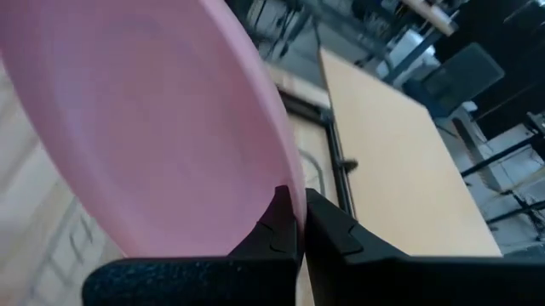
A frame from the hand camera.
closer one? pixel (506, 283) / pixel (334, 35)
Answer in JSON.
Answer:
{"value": "pixel (506, 283)"}
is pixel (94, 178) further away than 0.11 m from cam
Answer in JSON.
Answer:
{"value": true}
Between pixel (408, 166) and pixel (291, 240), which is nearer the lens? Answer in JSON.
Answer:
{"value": "pixel (291, 240)"}
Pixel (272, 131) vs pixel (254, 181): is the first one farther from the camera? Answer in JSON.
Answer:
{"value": false}
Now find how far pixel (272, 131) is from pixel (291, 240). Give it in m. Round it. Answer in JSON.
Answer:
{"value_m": 0.03}
